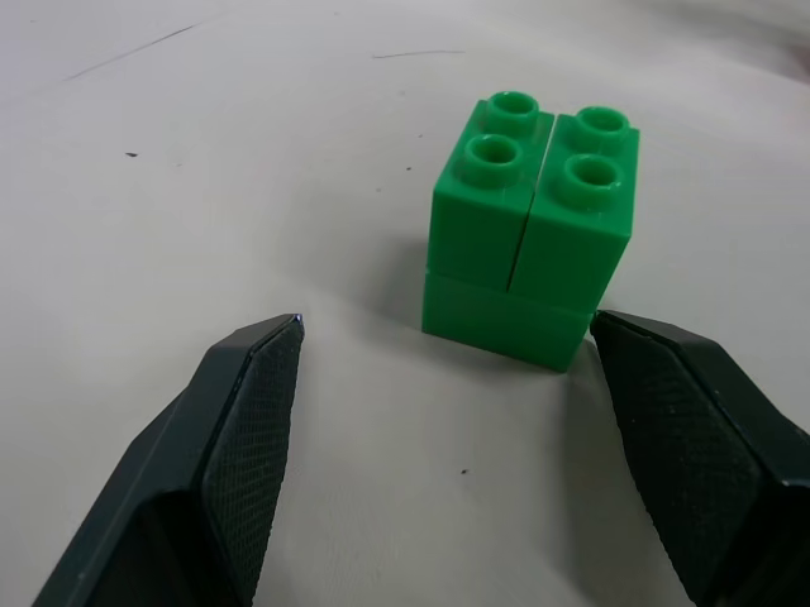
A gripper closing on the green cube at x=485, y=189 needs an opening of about 0.016 m.
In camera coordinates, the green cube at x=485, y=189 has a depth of 0.084 m.
